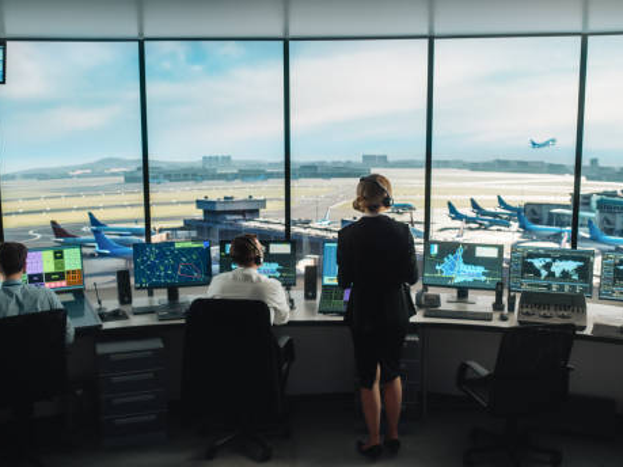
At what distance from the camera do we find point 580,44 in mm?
3723

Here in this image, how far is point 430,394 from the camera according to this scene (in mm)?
3962

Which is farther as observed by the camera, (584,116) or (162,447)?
(584,116)

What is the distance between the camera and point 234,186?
6001 millimetres

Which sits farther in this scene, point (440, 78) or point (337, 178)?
point (337, 178)

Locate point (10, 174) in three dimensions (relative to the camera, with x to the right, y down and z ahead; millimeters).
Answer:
(-2328, -456, 3699)

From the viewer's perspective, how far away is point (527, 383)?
2632mm

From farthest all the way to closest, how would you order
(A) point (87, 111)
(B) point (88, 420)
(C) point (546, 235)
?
(C) point (546, 235) → (A) point (87, 111) → (B) point (88, 420)

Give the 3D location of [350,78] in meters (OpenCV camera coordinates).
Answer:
(0.35, -1.38, 4.37)

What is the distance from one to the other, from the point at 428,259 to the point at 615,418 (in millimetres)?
1684

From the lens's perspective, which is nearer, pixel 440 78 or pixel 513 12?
pixel 513 12

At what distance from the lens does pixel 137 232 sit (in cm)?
1536

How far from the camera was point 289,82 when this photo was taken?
4019mm

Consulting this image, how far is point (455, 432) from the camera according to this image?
337 centimetres

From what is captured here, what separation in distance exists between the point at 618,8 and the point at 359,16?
1.51m

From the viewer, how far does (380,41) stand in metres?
4.02

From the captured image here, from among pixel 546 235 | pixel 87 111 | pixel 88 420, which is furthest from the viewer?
pixel 546 235

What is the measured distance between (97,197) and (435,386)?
34856mm

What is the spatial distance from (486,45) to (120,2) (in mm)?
2796

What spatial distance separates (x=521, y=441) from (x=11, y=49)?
4.54 meters

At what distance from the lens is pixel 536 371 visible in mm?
2609

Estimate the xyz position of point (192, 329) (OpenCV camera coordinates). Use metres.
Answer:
(-0.61, 0.49, 2.48)

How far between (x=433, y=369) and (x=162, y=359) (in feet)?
7.03
